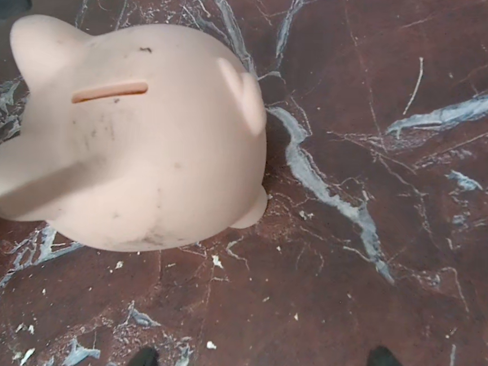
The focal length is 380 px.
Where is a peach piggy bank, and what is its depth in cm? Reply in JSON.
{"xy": [135, 158], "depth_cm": 14.1}
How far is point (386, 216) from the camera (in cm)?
19.8
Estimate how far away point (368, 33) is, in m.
0.233
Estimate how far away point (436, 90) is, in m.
0.210
